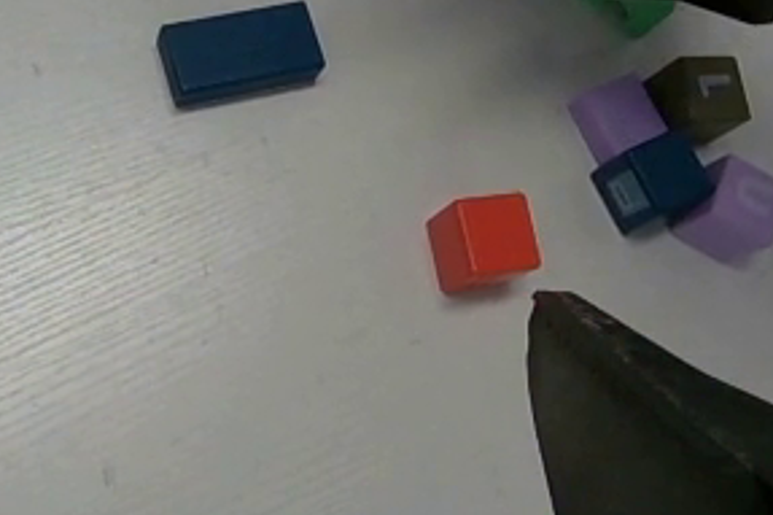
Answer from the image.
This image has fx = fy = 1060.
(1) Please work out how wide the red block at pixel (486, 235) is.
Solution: 39 millimetres
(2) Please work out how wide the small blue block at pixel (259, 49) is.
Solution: 32 millimetres
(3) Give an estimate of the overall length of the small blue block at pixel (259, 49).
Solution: Around 61 millimetres long.
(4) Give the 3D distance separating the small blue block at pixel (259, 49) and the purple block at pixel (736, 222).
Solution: About 201 millimetres, straight-line.
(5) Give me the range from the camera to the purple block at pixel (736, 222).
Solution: That's 418 millimetres.
